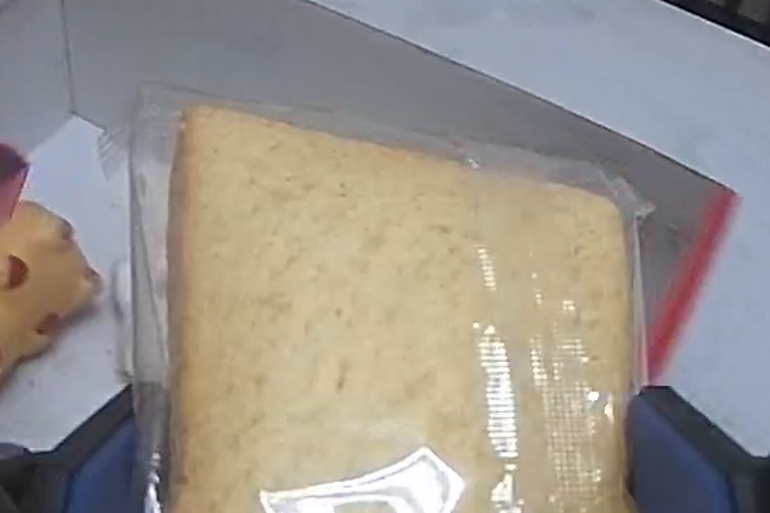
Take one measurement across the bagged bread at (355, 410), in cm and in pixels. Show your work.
Real span ≈ 6.2 cm
Endpoints: (168, 413), (625, 408)
Span in pixels = √((625 − 168)² + (413 − 408)²) = 457 px
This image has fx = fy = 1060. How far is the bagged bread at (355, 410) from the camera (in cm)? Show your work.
Depth = focal length × real span / span in pixels = 1060 × 6.2 / 457 = 14.4 cm
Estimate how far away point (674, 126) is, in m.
0.500
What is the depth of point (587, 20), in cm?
55.7
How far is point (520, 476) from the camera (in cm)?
13.2
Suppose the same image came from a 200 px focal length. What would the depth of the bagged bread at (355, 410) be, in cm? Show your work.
Depth = focal length × real span / span in pixels = 200 × 6.2 / 457 = 2.7 cm
